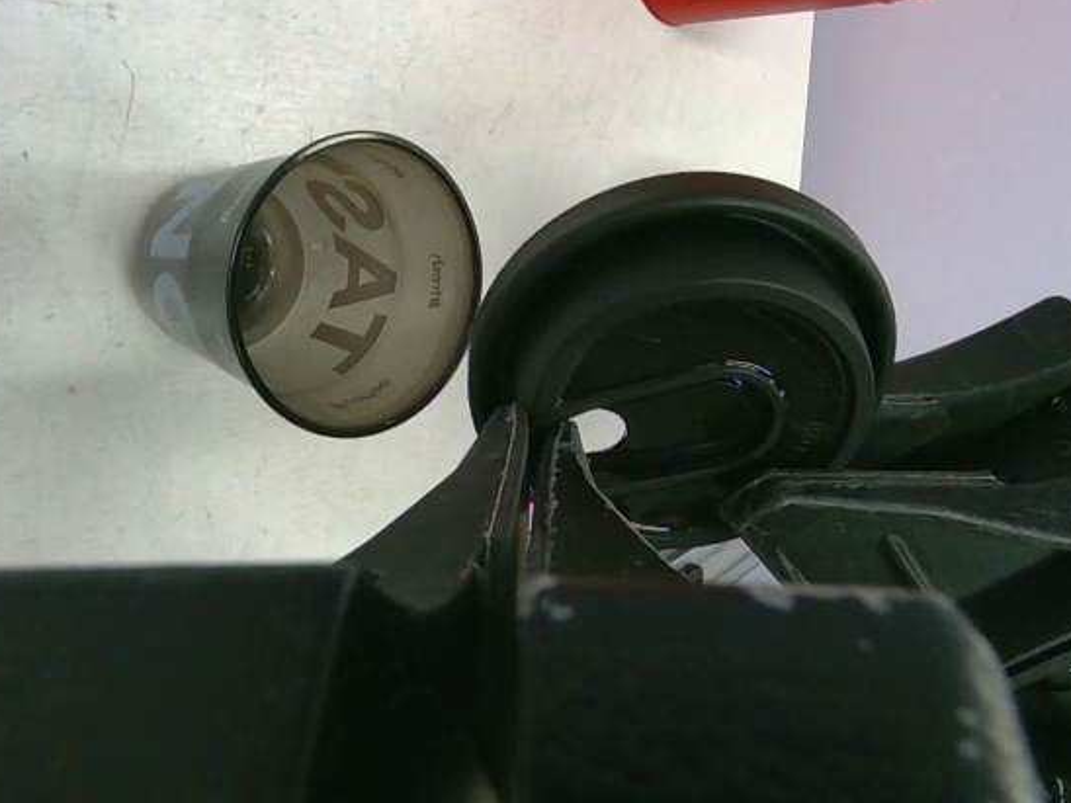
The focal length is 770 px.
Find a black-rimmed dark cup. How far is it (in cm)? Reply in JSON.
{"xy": [317, 270], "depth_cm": 29.4}
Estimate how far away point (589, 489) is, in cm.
10.2
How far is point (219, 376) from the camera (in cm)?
28.8
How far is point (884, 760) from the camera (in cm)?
2.9
